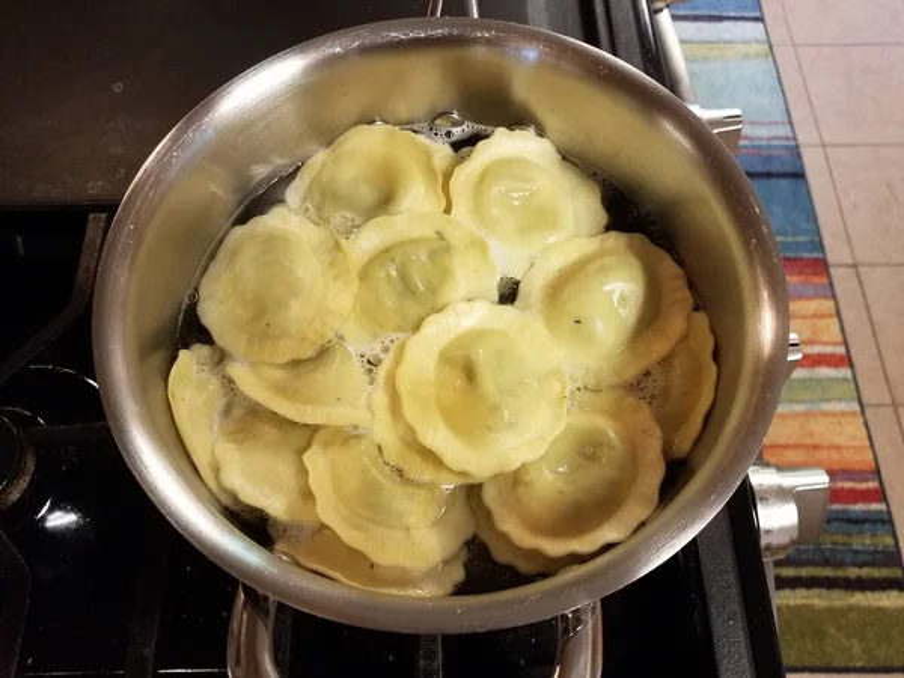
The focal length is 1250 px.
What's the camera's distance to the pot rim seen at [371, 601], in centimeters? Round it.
The camera is 41 centimeters from the pot rim seen at [371, 601].
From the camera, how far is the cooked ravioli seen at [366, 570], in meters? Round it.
The camera is 0.47 meters from the cooked ravioli seen at [366, 570].
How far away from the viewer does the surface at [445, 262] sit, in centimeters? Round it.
Looks like 52 centimeters.
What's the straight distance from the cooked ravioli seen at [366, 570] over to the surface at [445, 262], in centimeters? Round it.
Straight line: 13 centimeters.
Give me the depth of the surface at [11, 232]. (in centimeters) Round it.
Around 56 centimeters.
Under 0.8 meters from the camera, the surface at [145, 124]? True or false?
true
